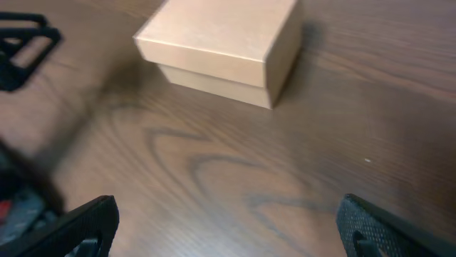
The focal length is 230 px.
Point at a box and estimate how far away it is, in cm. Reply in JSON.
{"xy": [222, 45], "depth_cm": 27.4}
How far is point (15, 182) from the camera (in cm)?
35.5
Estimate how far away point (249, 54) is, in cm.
25.6
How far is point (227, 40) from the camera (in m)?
0.276
